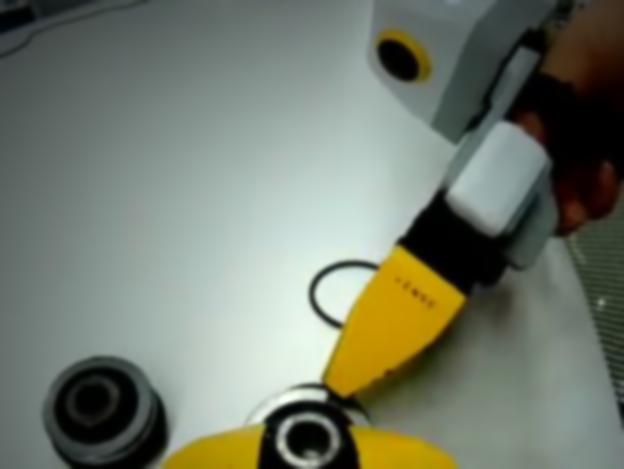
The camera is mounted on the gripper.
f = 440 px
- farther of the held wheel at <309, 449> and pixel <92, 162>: pixel <92, 162>
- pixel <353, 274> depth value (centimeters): 20.7
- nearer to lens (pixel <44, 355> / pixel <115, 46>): pixel <44, 355>
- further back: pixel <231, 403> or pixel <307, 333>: pixel <307, 333>
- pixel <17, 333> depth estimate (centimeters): 16.7
